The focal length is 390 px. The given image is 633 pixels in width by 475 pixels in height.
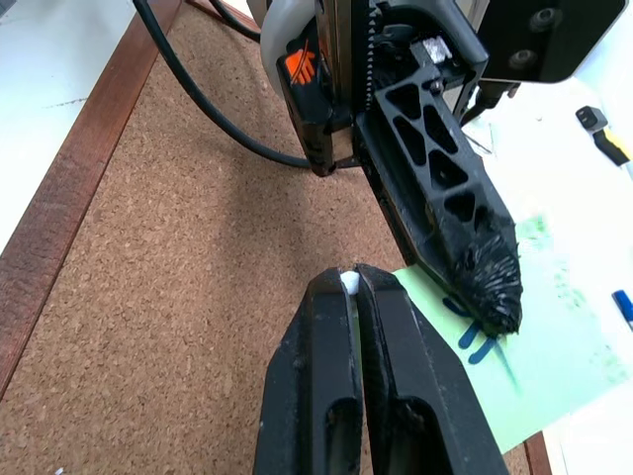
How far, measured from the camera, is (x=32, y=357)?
0.123 metres

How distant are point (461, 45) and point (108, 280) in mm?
145

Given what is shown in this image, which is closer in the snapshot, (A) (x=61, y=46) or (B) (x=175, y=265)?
(B) (x=175, y=265)

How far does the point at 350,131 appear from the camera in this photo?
123 mm

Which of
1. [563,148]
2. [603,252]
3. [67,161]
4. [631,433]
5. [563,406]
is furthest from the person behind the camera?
[563,148]

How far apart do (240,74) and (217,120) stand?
5.5cm

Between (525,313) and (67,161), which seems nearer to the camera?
(525,313)

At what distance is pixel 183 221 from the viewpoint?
172 millimetres

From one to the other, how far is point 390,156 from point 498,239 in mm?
38

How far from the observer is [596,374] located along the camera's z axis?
0.108m

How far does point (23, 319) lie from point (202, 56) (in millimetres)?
171

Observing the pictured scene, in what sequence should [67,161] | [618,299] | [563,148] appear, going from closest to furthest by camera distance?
1. [67,161]
2. [618,299]
3. [563,148]

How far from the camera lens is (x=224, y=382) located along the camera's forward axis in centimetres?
15.2

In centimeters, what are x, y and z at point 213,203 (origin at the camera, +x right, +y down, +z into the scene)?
(-4.7, -1.7, 18.5)

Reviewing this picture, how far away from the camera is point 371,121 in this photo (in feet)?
0.388

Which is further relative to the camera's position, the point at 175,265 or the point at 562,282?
the point at 175,265

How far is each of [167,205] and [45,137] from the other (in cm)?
5.7

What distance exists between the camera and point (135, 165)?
172 millimetres

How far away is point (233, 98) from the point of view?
225 millimetres

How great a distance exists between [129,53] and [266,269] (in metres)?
0.134

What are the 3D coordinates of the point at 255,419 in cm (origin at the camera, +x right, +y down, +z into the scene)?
(-2.2, 7.1, 15.2)

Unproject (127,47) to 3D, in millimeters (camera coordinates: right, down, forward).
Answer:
(-96, -100, 201)

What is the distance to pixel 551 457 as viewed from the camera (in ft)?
0.819
